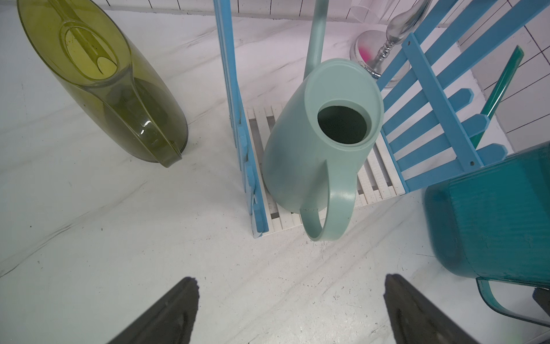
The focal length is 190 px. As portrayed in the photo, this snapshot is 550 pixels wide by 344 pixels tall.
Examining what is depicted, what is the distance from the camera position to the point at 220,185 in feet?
1.05

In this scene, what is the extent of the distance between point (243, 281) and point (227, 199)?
4.57 inches

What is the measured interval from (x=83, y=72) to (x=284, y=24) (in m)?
0.39

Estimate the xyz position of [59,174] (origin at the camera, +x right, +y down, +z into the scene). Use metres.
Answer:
(-0.313, 0.004, 0.290)

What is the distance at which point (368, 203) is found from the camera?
0.34m

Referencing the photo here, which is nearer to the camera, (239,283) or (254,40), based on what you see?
(239,283)

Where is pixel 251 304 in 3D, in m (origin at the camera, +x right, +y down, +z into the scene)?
(-0.034, 0.179, 0.280)

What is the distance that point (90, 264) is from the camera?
265mm

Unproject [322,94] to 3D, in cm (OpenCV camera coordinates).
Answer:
(4.3, -6.4, 17.2)

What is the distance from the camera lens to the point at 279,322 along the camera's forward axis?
27.9 centimetres

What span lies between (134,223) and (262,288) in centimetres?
20.6

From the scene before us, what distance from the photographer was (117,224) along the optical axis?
283 mm

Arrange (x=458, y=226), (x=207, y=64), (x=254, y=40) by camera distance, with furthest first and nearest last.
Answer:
(x=254, y=40) → (x=207, y=64) → (x=458, y=226)

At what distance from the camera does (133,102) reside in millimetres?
202

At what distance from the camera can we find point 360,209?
34.5 cm

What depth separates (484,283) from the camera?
0.32 meters

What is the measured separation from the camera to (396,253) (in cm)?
33.4

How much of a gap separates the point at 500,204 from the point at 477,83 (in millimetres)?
468

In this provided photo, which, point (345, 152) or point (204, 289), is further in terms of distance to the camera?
point (204, 289)

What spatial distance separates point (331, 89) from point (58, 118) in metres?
0.41

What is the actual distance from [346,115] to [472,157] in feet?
0.54

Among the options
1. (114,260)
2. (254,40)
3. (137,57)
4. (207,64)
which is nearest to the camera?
(137,57)

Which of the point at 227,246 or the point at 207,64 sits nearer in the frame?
the point at 227,246
